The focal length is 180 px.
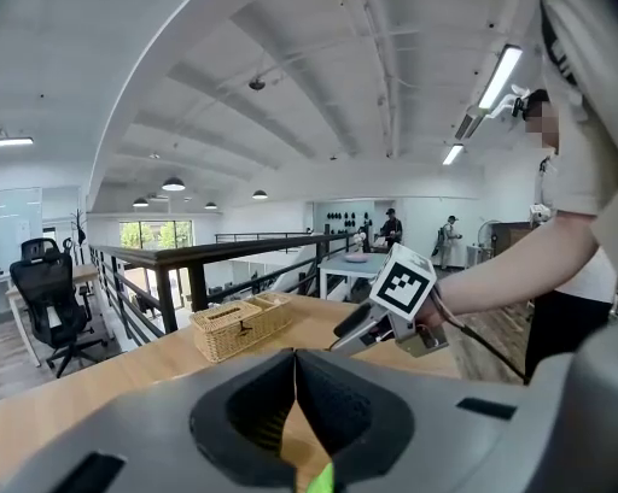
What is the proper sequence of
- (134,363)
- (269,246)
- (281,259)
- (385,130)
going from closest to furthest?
(134,363)
(269,246)
(385,130)
(281,259)

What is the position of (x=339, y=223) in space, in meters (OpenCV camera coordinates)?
(1.041, -0.777, 6.145)

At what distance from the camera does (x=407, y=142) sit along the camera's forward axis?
4.242 m

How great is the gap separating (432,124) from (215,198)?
6822mm

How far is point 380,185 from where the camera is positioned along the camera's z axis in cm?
520.5

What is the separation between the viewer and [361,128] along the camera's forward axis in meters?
3.940

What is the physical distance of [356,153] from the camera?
17.474ft

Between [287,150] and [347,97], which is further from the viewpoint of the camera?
[287,150]

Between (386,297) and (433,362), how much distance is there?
0.345m

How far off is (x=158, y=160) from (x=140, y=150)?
24.89 inches

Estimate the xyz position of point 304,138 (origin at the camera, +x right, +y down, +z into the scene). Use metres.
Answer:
(-0.071, -2.934, 4.563)

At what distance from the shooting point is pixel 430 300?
0.233 metres

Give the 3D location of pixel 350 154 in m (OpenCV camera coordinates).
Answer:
(1.273, -2.754, 5.188)

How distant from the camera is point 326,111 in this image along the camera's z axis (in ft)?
10.803

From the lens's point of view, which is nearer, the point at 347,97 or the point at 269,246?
the point at 269,246

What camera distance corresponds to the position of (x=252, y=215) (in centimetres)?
628.5

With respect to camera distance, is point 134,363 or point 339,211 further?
point 339,211

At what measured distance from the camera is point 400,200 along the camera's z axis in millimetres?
5123

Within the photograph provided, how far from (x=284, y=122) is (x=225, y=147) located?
1713mm

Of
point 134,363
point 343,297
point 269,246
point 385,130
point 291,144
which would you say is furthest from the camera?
point 291,144

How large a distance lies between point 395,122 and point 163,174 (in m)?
6.406

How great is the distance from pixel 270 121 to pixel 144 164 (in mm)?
3710

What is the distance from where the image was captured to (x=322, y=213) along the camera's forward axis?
625.8 cm
